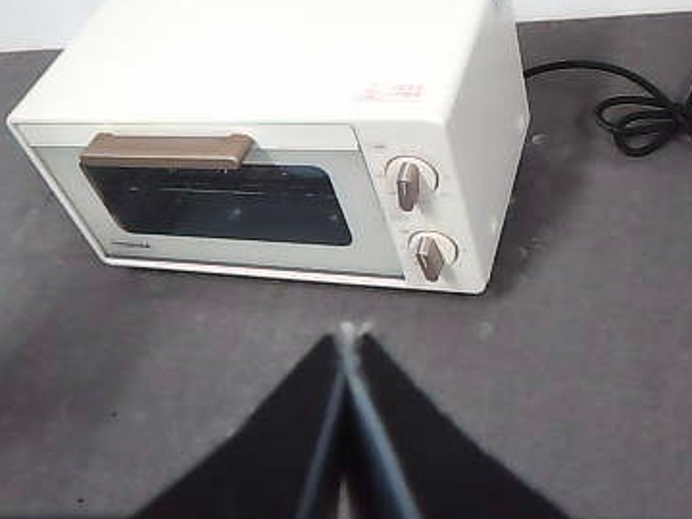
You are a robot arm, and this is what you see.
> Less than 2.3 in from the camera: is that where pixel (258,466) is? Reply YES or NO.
NO
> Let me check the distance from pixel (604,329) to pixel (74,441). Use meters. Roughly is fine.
0.42 m
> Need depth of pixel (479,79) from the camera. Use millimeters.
611 mm
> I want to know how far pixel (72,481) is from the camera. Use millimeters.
679 mm
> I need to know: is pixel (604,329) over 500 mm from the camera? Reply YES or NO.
YES
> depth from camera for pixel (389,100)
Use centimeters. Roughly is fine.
56 cm
